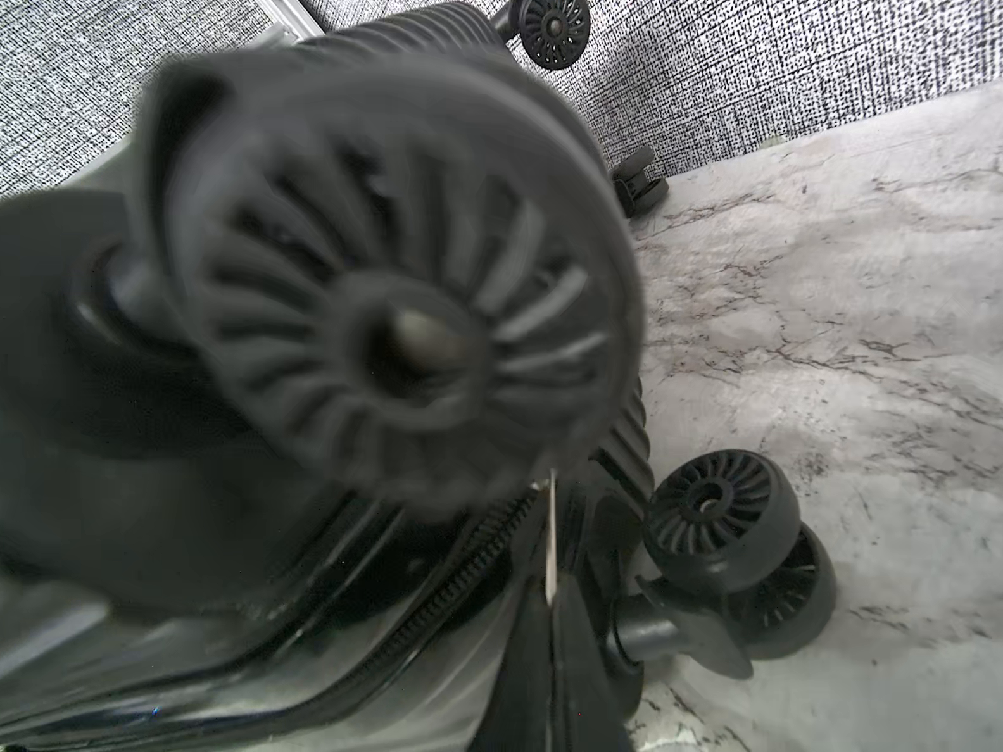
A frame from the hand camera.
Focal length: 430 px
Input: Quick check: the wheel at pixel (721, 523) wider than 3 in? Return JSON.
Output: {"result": false}
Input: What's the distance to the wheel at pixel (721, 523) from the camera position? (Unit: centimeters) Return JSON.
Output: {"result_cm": 12.9}
